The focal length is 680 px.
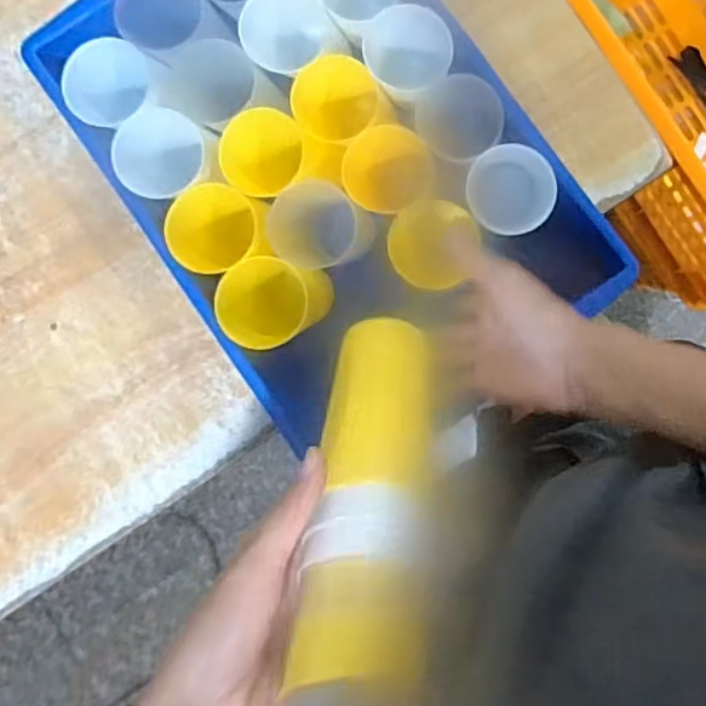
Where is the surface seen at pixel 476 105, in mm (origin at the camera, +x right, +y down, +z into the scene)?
(88, -178, 454)

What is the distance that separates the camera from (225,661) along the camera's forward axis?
1.156 feet

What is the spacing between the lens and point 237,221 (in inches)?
22.33

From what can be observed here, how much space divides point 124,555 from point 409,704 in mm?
1257

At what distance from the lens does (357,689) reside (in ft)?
1.099

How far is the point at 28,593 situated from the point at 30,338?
0.667ft

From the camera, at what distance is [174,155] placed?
1.919 ft

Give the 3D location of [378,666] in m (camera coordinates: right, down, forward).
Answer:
(0.018, 0.131, 0.338)

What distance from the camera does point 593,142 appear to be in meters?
0.537

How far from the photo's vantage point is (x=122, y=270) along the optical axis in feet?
2.080

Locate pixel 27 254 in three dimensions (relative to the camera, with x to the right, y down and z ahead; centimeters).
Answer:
(-26.1, -9.5, 65.3)

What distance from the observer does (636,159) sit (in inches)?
20.56

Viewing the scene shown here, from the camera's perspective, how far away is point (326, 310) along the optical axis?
57.9 cm

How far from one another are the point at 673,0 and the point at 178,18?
0.699 meters

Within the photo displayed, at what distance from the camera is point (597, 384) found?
14.75 inches

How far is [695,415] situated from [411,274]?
0.704ft

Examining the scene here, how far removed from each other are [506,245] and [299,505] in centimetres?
22.4

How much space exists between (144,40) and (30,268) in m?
0.239
